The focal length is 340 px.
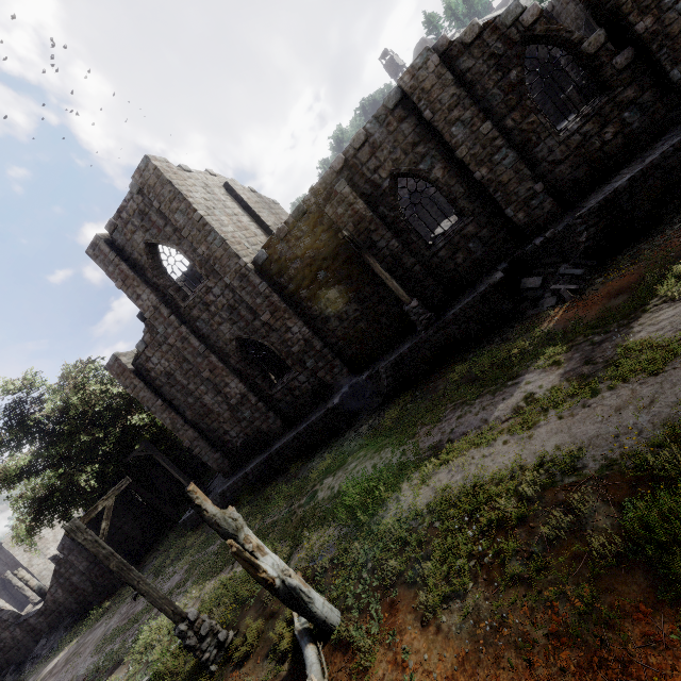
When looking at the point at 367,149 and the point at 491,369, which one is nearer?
the point at 491,369

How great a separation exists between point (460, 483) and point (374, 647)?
10.3 ft

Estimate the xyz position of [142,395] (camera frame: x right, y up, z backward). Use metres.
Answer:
(-10.95, -3.02, -18.78)

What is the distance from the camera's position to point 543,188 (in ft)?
37.5

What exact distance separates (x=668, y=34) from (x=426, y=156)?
7012 millimetres

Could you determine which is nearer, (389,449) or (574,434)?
(574,434)

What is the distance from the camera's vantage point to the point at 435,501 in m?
7.16

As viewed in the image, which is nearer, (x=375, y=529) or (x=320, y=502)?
(x=375, y=529)

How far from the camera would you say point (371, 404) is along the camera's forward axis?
570 inches

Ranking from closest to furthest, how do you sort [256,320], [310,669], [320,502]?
[310,669] → [320,502] → [256,320]

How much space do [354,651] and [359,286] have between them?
37.5 feet

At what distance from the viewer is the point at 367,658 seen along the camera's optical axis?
5457mm

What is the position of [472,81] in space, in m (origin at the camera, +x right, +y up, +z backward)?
(4.33, 8.48, -11.14)

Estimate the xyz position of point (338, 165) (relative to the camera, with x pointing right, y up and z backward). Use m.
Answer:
(-0.06, 6.58, -12.80)

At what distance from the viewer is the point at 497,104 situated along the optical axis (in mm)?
11211

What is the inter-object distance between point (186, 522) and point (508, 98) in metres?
24.4

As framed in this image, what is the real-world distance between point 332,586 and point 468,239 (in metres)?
11.7

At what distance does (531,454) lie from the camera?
20.7ft

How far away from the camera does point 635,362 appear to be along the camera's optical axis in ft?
20.7

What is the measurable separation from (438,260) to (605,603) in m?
11.2

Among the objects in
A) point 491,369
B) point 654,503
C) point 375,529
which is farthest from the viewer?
point 491,369

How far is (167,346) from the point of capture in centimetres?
1753

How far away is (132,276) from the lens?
16203 millimetres
